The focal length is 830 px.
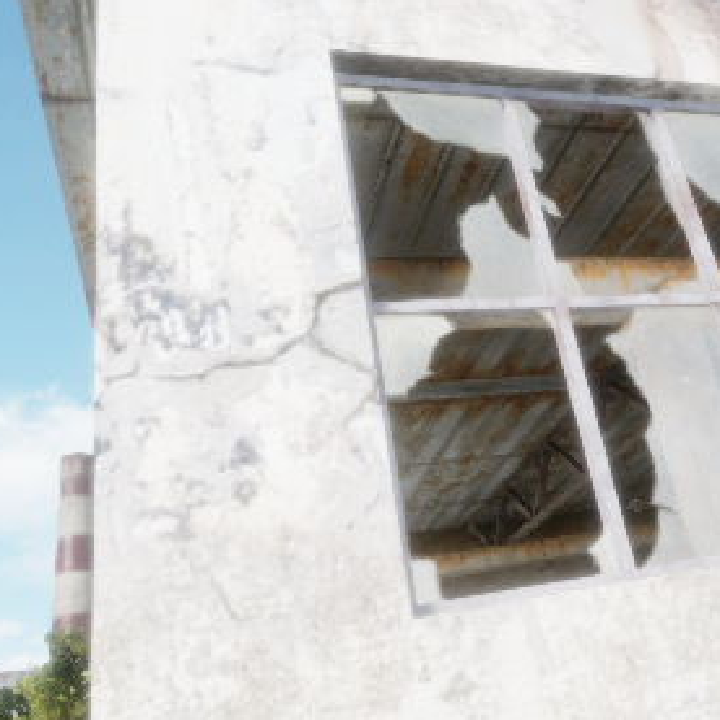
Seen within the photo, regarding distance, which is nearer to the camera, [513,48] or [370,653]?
[370,653]

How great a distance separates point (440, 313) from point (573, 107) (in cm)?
163

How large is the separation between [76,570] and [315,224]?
90.3 metres

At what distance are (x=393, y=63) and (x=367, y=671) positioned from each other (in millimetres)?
2828

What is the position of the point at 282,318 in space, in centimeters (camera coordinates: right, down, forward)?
(-28, -17, 336)

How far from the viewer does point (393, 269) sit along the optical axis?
276 inches

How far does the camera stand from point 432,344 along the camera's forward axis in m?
12.0

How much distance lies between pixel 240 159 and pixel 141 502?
1500 millimetres

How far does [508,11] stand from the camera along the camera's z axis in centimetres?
438

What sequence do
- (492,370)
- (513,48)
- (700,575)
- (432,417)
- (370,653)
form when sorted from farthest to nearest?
(432,417) → (492,370) → (513,48) → (700,575) → (370,653)

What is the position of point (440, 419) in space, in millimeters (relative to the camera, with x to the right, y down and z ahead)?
(1508, 1055, 15020)

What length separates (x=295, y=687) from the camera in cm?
279

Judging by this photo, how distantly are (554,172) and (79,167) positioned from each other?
4.43 m

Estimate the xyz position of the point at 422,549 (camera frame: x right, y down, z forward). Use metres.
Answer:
(1.72, 4.88, 21.83)

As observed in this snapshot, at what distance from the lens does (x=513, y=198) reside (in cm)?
875

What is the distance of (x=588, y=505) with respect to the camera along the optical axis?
22.5 meters

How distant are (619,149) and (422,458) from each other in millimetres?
9711

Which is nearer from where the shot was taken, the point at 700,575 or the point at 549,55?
the point at 700,575

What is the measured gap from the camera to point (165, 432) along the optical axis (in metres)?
3.09

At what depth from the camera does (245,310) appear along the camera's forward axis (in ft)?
11.0

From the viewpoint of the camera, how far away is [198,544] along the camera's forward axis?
2946mm

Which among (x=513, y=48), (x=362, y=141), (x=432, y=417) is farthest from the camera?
(x=432, y=417)

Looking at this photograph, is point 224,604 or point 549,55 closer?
point 224,604
